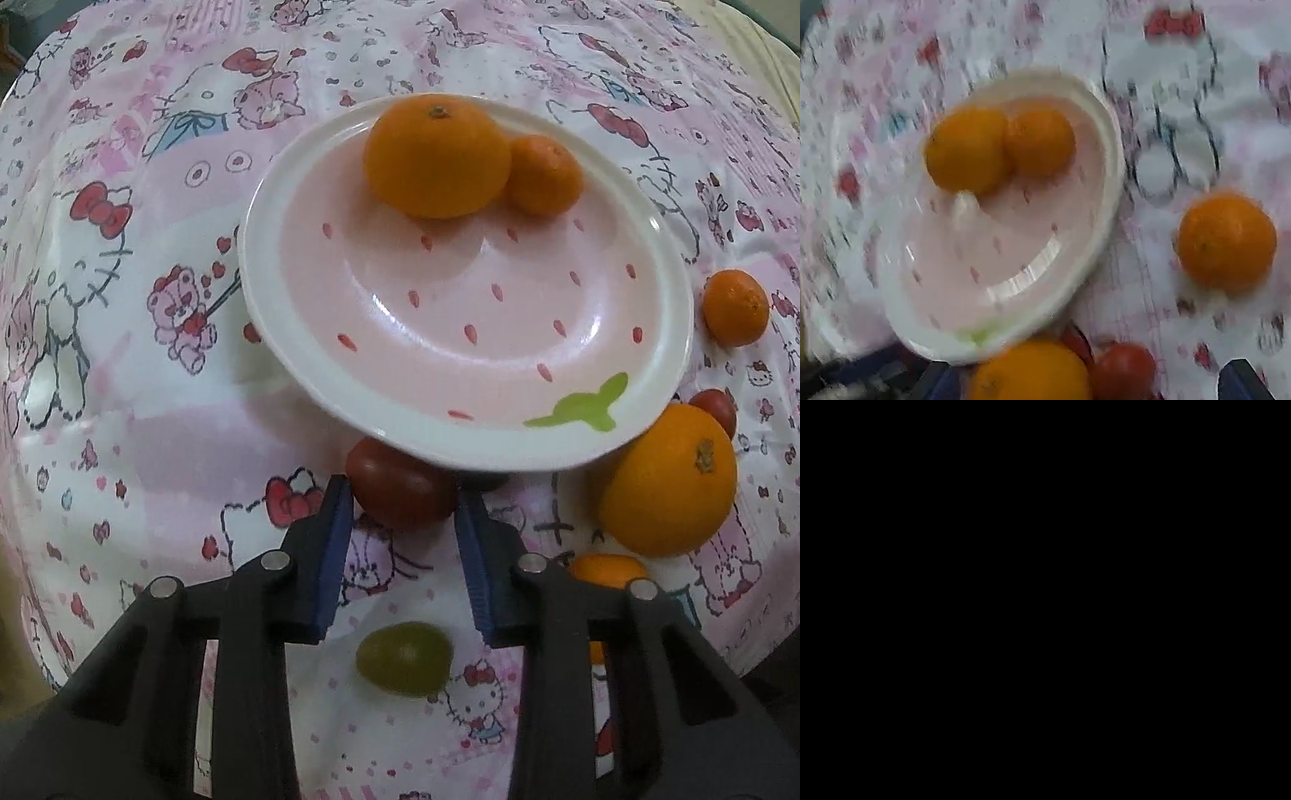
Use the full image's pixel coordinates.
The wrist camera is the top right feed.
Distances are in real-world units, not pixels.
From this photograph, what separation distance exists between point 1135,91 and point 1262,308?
145mm

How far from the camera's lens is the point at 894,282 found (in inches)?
10.98

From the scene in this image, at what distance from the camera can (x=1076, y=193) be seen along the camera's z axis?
0.802 feet

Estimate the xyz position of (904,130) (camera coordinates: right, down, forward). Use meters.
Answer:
(-0.132, -0.068, 0.372)

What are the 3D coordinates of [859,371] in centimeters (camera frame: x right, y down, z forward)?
(-12.3, 10.5, 23.3)

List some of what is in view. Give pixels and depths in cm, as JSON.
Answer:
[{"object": "small red tomato", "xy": [1122, 375], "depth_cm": 16.5}]

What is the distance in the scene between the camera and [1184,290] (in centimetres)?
18.2

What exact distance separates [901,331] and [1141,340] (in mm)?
151

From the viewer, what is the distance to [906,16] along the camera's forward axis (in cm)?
48.5

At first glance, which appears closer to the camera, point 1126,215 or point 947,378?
point 947,378

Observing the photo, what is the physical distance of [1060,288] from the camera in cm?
20.0

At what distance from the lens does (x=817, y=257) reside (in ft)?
1.259

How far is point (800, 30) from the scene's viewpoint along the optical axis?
0.507 m

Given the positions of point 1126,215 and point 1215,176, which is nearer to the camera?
point 1215,176

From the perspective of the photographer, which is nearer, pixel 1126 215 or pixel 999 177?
pixel 1126 215

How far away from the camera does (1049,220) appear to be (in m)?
0.249

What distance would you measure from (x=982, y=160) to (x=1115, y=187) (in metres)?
0.094

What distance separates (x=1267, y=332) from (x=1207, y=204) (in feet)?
0.194
